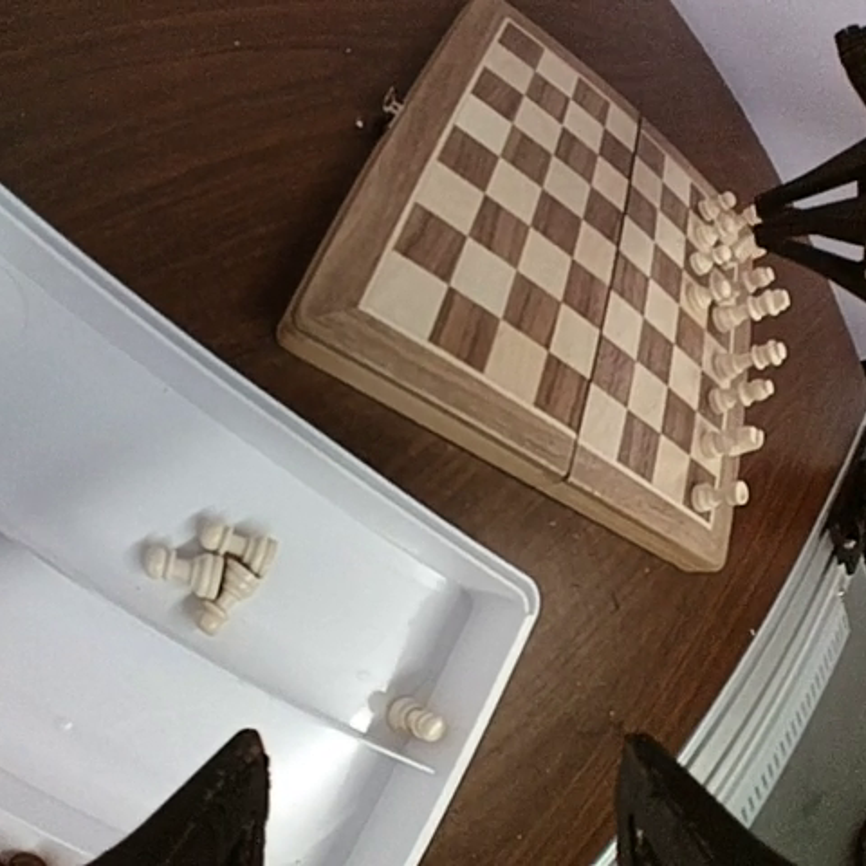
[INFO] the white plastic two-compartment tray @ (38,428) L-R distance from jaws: Left by 15 cm
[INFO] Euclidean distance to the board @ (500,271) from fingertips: 23 cm
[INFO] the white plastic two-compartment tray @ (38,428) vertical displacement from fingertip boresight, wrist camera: Up by 2 cm
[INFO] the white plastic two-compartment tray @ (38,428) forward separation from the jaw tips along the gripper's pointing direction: 11 cm
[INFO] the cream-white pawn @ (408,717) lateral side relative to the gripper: Left
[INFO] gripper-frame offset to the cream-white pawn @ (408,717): Left by 1 cm / down by 11 cm / forward by 10 cm
